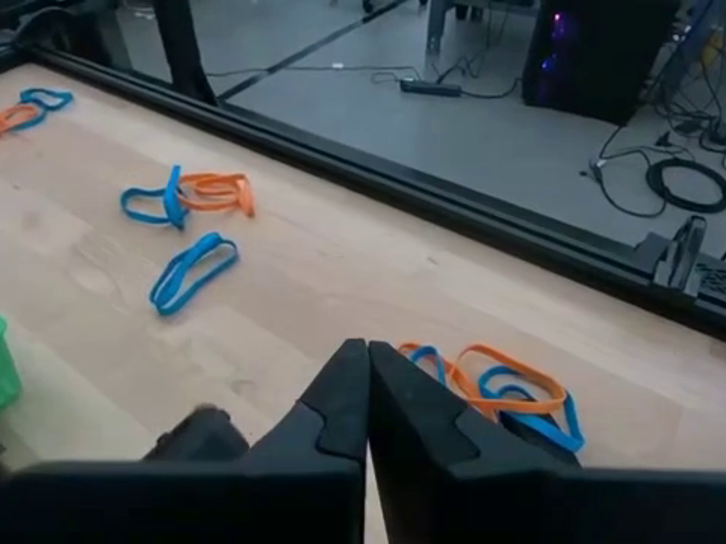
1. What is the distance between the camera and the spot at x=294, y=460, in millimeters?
Maybe 57 mm.
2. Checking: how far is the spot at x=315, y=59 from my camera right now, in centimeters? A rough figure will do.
260 cm.
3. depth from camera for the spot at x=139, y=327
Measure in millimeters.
319 mm or so.
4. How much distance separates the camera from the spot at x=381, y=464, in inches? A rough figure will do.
Its depth is about 3 in.
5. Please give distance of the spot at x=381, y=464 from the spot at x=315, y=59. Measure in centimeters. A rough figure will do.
Just about 278 cm.
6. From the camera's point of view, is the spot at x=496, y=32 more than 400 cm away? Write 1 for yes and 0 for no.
0
